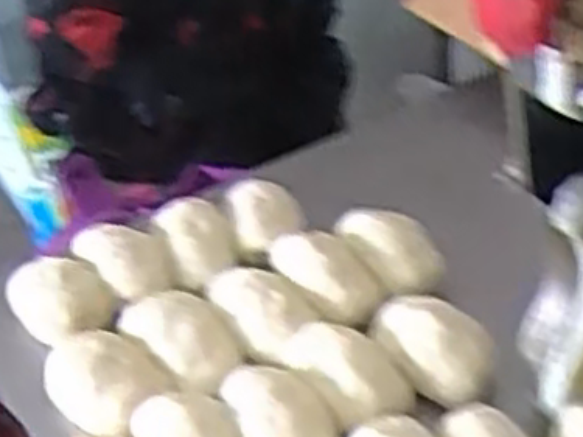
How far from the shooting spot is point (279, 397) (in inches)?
26.68

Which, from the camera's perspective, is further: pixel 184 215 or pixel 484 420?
pixel 184 215

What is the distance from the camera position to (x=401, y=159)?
3.029ft

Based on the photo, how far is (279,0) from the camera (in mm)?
1190

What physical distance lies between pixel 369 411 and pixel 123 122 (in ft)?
1.713

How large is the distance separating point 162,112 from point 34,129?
176 millimetres

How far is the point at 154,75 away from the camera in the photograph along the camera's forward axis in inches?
43.06

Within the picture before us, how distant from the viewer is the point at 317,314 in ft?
2.401

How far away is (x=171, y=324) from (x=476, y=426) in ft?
0.700

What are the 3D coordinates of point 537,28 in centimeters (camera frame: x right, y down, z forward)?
(10.0, -7.7, 45.2)

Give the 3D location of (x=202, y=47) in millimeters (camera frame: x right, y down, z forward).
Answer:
(-90, -173, 1113)

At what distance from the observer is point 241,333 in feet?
2.356

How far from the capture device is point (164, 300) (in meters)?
0.751

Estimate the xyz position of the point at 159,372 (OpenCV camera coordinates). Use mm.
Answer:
(-85, 99, 713)

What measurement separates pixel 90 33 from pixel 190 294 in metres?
0.464

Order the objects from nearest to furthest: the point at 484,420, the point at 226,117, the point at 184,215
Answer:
the point at 484,420 < the point at 184,215 < the point at 226,117

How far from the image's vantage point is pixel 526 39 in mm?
461

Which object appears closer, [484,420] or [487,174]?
[484,420]

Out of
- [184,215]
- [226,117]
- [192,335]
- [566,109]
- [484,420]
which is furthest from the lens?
[226,117]

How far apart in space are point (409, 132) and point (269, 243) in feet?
0.807

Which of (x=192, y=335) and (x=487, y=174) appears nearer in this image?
(x=192, y=335)

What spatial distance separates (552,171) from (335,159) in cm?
37.1

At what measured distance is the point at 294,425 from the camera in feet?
2.181
